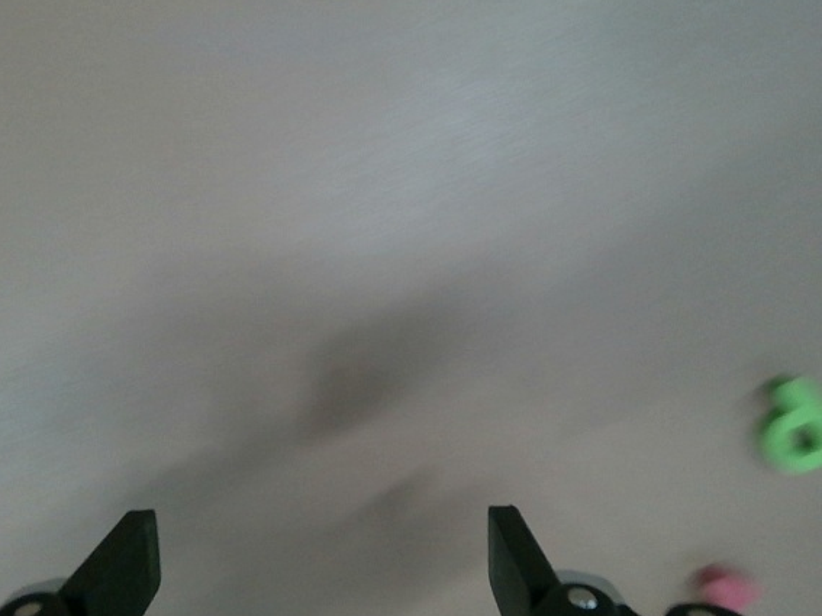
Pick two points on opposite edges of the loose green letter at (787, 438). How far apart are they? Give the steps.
Physical size ~ 3.8 cm
Opposite edges: (787, 376), (787, 473)
Size in the image = 473 - 376 = 97 px
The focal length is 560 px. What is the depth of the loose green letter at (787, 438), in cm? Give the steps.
Distance from the camera = focal length * physical size / size in the image = 560 * 3.8 / 97 = 21.9 cm
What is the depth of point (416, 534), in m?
0.216
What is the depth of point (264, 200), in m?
0.195
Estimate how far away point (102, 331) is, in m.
0.199
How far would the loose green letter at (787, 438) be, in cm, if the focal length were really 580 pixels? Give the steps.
Distance from the camera = focal length * physical size / size in the image = 580 * 3.8 / 97 = 22.7 cm
